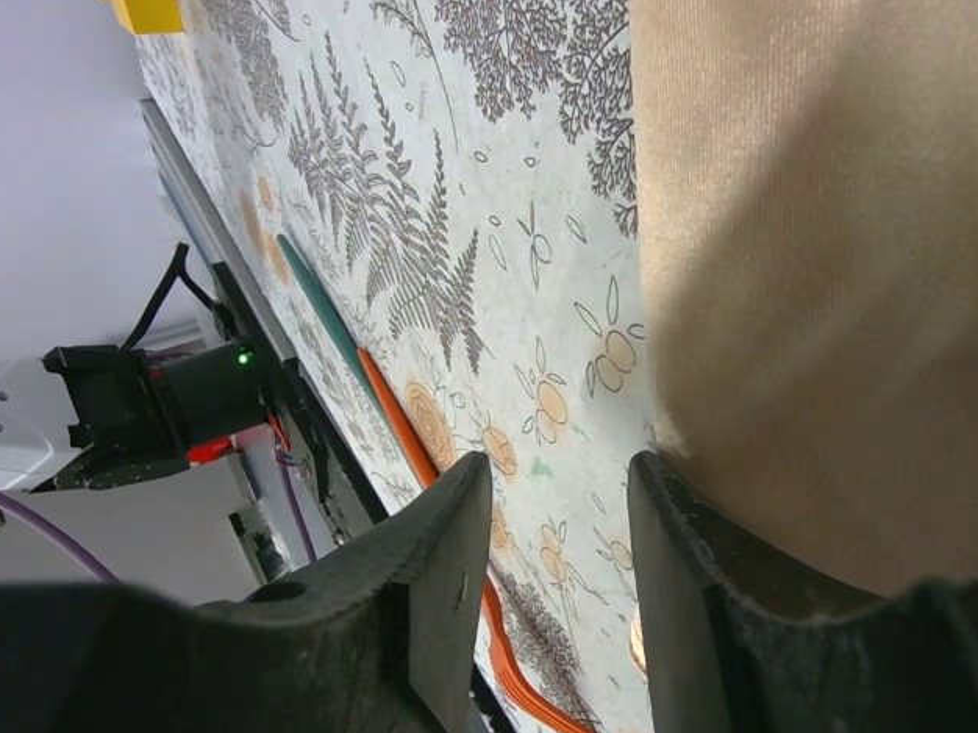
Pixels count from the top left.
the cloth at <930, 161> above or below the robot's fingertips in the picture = above
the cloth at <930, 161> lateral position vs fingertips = right by 46 mm
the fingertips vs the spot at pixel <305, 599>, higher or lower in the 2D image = higher
